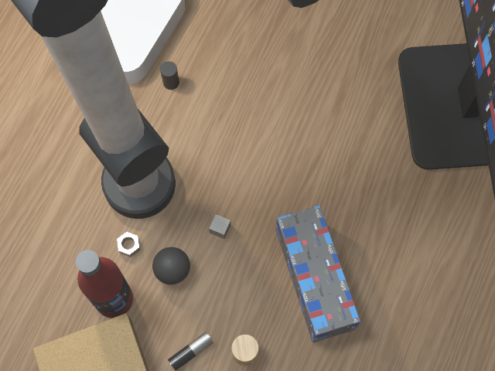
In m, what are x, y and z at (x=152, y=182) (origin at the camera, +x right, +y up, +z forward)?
(-0.145, 0.005, 1.330)

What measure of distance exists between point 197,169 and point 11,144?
1.009 ft

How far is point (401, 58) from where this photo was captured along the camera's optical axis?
146.1 cm

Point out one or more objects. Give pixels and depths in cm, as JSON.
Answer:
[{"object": "cylinder", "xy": [244, 349], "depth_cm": 126.4}, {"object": "ball", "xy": [171, 266], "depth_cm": 129.5}]

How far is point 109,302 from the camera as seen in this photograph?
1227mm

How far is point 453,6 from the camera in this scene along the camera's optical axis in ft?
4.940

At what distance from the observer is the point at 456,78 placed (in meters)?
1.449

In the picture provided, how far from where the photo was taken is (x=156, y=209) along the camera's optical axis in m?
1.360

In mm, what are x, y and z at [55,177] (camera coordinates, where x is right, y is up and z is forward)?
(-310, 13, 1403)

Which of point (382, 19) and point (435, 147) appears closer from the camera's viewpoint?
point (435, 147)

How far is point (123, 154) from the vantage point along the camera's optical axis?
1.171 metres

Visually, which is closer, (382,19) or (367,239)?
(367,239)

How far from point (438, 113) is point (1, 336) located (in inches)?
30.57

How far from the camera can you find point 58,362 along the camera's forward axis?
1.243 metres

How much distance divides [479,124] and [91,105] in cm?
69.0

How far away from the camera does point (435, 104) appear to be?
1433 millimetres

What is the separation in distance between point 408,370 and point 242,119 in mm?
479

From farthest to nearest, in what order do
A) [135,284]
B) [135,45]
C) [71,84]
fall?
[135,45] > [135,284] > [71,84]
